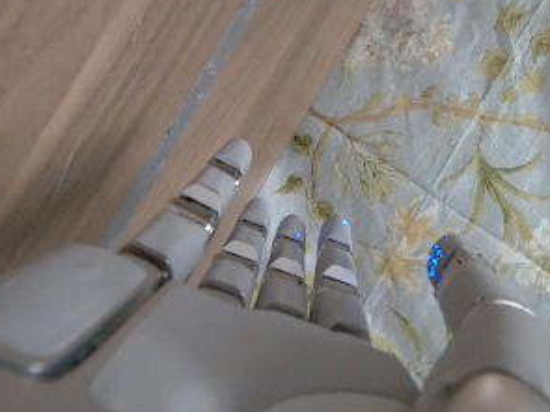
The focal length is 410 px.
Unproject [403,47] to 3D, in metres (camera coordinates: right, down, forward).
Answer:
(0.153, -0.172, 0.479)

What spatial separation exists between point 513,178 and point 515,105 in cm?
7.5

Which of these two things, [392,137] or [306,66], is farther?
[392,137]

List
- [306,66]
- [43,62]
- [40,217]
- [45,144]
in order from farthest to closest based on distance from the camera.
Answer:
[306,66], [40,217], [45,144], [43,62]

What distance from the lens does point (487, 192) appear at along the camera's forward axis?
44.8cm

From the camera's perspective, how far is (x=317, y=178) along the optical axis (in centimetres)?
50.5

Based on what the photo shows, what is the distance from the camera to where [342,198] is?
0.496 m

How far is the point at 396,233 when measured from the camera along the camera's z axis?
0.478 m

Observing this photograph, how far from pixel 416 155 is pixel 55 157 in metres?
0.387

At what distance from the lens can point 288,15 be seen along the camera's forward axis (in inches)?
12.05

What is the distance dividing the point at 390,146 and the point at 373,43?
0.382ft

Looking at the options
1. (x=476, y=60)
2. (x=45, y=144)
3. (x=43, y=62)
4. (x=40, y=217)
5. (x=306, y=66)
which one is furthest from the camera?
(x=476, y=60)

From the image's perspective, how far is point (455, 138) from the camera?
1.501ft

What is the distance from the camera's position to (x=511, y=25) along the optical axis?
0.443m

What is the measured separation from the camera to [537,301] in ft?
1.434

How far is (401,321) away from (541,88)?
0.948ft

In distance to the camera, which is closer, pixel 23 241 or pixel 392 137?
pixel 23 241

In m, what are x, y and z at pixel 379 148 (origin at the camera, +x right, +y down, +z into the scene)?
(0.126, -0.063, 0.483)

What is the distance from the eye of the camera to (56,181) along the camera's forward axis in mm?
192

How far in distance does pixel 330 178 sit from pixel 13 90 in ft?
1.260

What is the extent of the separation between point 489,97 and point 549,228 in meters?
0.150

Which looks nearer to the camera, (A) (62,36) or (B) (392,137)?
(A) (62,36)

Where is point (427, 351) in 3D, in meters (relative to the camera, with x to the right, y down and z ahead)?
(0.184, 0.161, 0.475)
